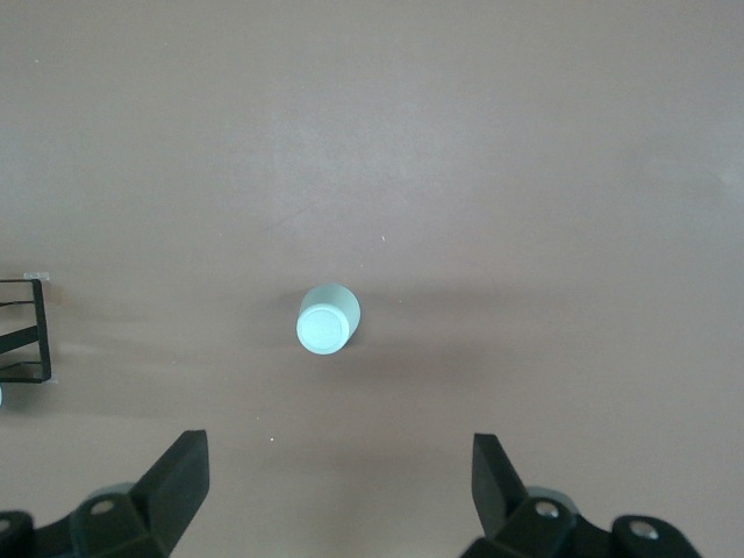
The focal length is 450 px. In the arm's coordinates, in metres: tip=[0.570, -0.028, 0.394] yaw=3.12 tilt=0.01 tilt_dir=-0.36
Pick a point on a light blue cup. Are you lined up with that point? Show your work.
Light blue cup: at (329, 310)
Going straight down, the gripper lands at: (365, 292)
Offset right in the image ≈ -0.036 m
Offset up in the image ≈ -0.007 m
Image right, in the arm's axes = (cos(yaw), sin(yaw)) = (cos(3.12), sin(3.12)) = (-1.000, 0.022)
Image up, in the arm's axes = (-sin(yaw), cos(yaw)) = (-0.022, -1.000)
Move = offset right × image right + offset up × image up = -0.036 × (-1.000, 0.022) + (-0.007) × (-0.022, -1.000) = (0.036, 0.006) m
Goal = tip + move = (0.570, -0.028) + (0.036, 0.006) = (0.606, -0.022) m
Distance to move = √(0.036² + 0.006²) = 0.036 m
Lined up (within 0.02 m)? 0.036 ≥ 0.02, so no
